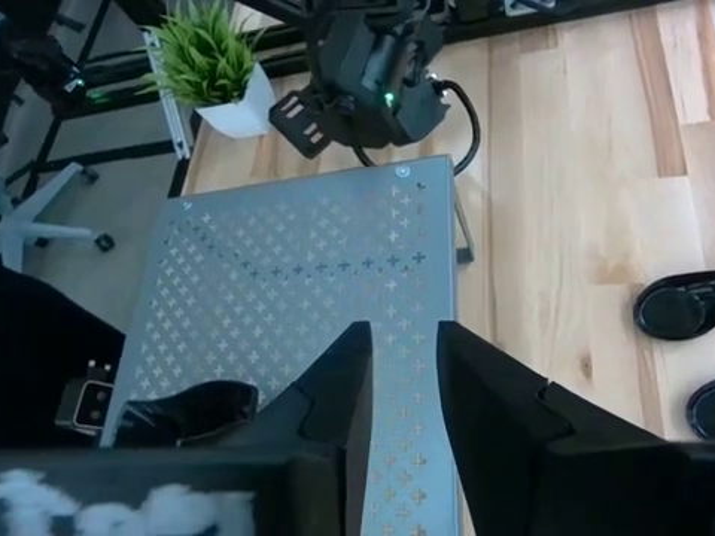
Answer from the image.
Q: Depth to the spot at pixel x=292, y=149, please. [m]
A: 0.565 meters
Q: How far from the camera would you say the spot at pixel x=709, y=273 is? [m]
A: 0.348 meters
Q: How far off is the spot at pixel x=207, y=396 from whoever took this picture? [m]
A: 0.261 meters
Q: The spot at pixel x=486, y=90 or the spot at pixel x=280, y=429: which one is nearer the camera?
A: The spot at pixel x=280, y=429
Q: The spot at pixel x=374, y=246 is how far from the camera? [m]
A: 0.297 meters
